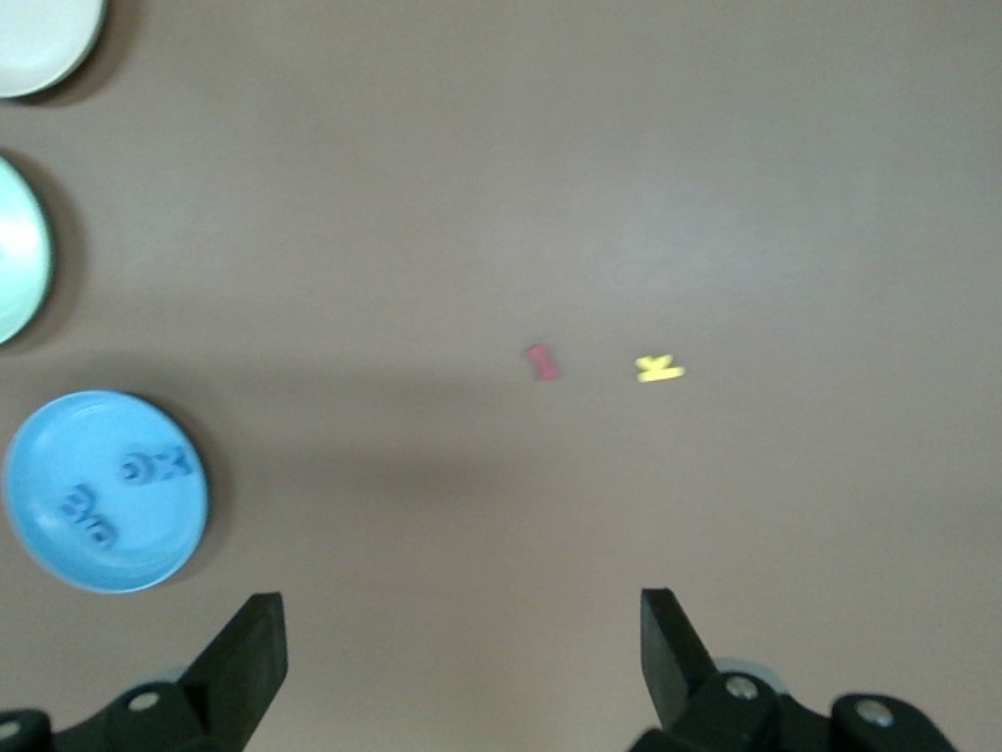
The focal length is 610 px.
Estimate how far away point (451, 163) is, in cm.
52.5
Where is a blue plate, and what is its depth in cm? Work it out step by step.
Pixel: (105, 489)
Edge pixels: (106, 392), (106, 591)
Size in the image = 591 − 392 = 199 px
True size ≈ 19.5 cm
Distance = focal length × true size / size in the image = 610 × 19.5 / 199 = 59.8 cm
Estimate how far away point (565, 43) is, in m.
0.504
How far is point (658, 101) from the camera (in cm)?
50.3
